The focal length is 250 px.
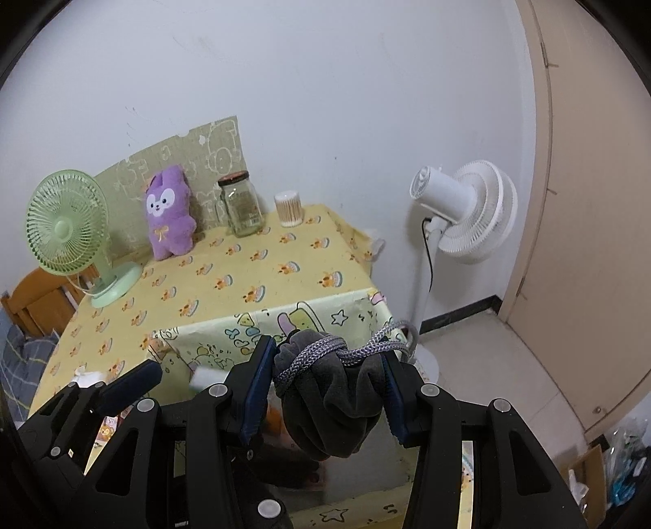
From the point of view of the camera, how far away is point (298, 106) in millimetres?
499

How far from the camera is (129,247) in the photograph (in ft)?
1.913

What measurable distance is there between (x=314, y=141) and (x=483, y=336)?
3.725 ft

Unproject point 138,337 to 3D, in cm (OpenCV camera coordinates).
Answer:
(-29.8, 9.5, 31.6)

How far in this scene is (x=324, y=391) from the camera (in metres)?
0.093

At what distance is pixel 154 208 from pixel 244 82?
0.366 m

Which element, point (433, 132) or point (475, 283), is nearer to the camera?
point (433, 132)

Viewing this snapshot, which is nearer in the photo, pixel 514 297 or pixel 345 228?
pixel 345 228

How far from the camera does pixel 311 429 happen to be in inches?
3.55

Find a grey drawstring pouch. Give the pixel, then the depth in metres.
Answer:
(330, 403), 0.087 metres

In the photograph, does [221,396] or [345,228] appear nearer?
[221,396]

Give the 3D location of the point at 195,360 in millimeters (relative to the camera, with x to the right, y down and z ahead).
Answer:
(-114, 73, 195)

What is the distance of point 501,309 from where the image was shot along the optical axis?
106.8 cm

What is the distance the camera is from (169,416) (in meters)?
0.062

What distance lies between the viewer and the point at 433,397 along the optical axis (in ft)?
0.230

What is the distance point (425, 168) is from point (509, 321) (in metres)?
0.998

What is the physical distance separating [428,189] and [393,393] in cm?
52.9

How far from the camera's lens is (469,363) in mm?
949
